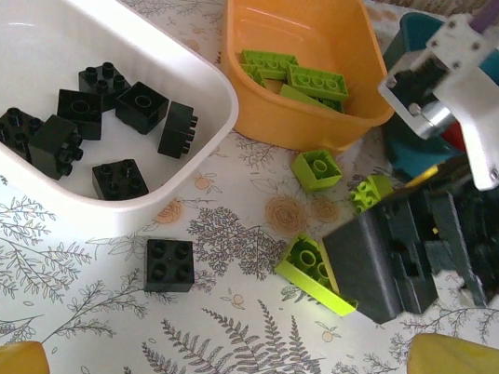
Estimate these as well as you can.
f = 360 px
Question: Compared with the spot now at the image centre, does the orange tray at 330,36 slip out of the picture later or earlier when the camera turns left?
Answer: earlier

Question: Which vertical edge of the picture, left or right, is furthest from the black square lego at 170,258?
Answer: right

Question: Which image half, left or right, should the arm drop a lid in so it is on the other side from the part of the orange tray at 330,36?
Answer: left

